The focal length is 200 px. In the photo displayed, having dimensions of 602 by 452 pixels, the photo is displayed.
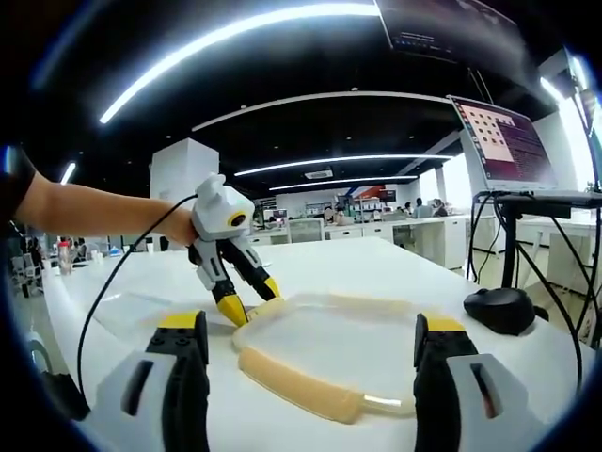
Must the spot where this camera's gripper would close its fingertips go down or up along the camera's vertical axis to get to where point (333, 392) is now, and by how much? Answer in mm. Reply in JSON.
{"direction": "down", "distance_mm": 54}

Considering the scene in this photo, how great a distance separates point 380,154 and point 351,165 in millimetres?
847

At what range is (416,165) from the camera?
5.010 m

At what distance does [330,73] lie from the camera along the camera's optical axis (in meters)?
2.029

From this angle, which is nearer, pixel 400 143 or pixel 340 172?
pixel 400 143

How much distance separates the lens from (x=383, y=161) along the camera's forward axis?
5.012 m

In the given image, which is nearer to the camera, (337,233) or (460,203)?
(337,233)

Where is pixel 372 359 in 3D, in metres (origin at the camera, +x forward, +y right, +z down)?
(0.145, 0.055, 0.116)

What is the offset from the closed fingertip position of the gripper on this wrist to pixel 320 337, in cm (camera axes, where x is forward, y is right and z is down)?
(6.9, -0.2, 6.3)

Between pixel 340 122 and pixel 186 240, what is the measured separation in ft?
12.353

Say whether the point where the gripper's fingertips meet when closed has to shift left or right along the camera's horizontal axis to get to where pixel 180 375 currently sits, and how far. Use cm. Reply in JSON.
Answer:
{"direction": "left", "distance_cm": 6.1}

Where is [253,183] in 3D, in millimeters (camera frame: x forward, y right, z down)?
(5259, -1630, -1298)

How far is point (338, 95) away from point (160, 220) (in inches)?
116.66

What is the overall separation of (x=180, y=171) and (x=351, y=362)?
3.699 meters

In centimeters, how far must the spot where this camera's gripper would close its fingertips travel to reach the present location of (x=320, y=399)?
6.7

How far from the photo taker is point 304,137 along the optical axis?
3837 mm

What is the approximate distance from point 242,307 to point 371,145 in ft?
15.973

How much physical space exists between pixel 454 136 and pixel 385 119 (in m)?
2.048

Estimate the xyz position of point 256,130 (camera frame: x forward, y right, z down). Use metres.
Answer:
(3.327, -1.057, -1.883)

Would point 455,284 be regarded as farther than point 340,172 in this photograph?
No

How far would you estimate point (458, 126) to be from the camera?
118.22 inches

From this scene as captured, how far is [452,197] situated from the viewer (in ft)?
14.823

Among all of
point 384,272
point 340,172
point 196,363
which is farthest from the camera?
point 340,172

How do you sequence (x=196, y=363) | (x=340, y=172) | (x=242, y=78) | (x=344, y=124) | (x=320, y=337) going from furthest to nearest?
(x=340, y=172) > (x=344, y=124) > (x=242, y=78) > (x=320, y=337) > (x=196, y=363)

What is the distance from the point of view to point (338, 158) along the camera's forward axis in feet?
16.068

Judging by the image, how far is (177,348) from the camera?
0.061 m

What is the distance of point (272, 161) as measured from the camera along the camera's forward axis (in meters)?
4.869
